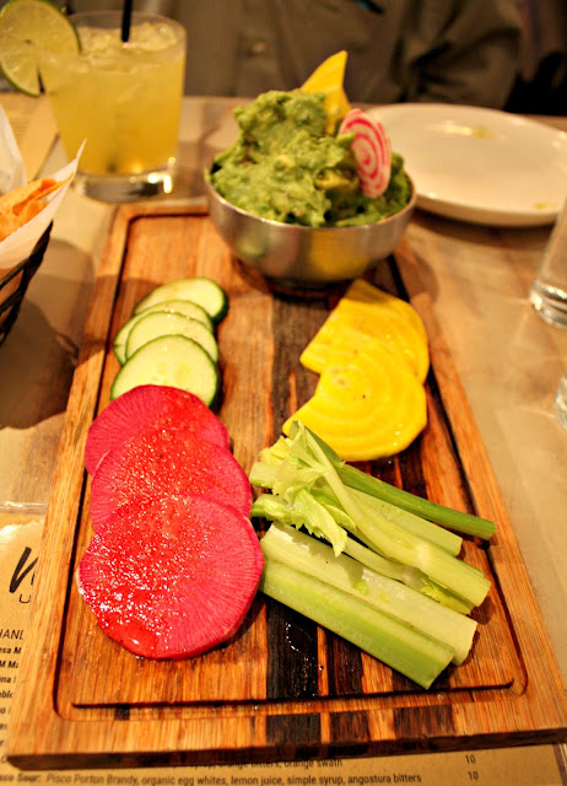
<question>how far away is the cucumber slice near [171, 369] from the camera in this shot
Answer in cm.</question>
<answer>40.3 cm</answer>
<question>Need the farther of the watermelon radish slice near [172, 575] and the cocktail glass from the camera.</question>
<answer>the cocktail glass</answer>
<question>How far from the camera would you say the celery stick near [349, 544] is, in cm?</question>
<answer>34.0 cm</answer>
